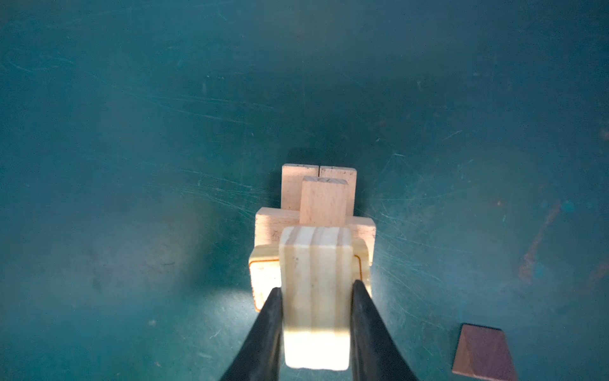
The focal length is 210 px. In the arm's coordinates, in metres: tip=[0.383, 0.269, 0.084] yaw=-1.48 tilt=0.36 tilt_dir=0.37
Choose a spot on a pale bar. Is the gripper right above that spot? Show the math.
Pale bar: pixel (315, 257)
Going straight down, the gripper lands at: (303, 297)
Gap right in the picture ≈ 0.006 m
Gap up in the picture ≈ 0.024 m
Picture right, in the arm's axes = (cos(yaw), sin(yaw)) = (cos(-1.48), sin(-1.48)) = (0.091, -0.996)
Picture up, in the arm's axes = (-sin(yaw), cos(yaw)) = (0.996, 0.091)
Move = gap right × picture right + gap up × picture up = 0.006 × (0.091, -0.996) + 0.024 × (0.996, 0.091) = (0.024, -0.004) m
Target = tip + move = (0.383, 0.269) + (0.024, -0.004) = (0.407, 0.265) m
Distance to move = √(0.024² + (-0.004)²) = 0.024 m
Lined up (within 0.02 m)? 0.024 ≥ 0.02, so no
